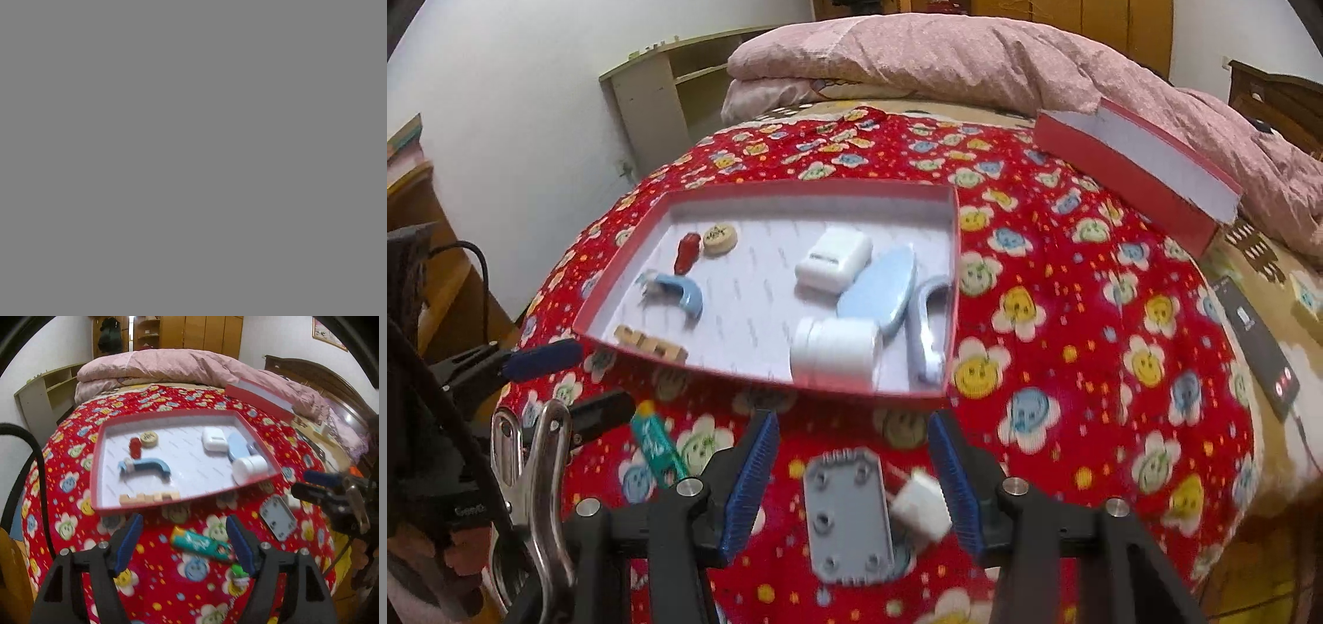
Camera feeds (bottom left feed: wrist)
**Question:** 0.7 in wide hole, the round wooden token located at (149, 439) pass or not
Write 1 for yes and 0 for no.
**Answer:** 0

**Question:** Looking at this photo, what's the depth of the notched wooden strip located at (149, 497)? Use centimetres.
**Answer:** 17.5 cm

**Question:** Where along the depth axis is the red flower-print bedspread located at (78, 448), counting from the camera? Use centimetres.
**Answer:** 22.2 cm

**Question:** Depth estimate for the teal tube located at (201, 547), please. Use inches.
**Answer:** 5.9 in

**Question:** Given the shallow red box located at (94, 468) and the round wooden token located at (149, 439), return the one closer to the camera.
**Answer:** The shallow red box

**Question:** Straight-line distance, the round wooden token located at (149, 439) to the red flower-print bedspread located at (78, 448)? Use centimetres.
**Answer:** 14.5 cm

